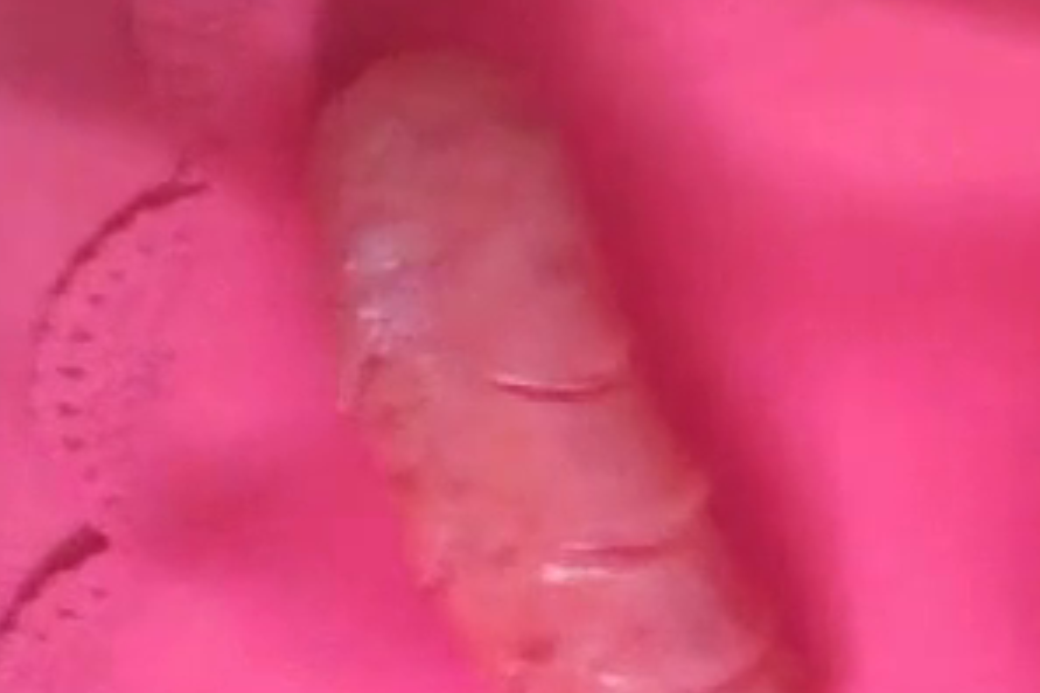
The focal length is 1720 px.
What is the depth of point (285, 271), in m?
0.17
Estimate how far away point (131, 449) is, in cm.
17.5
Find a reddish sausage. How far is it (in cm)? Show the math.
Position in the image: (537, 579)
Edges: (410, 553), (671, 433)
Size in pixels = sqrt((671 - 410)**2 + (553 - 433)**2) = 287 px
Real size ~ 2.8 cm
Depth = focal length * real size / size in pixels = 1720 * 2.8 / 287 = 16.8 cm
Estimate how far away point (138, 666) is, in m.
0.18
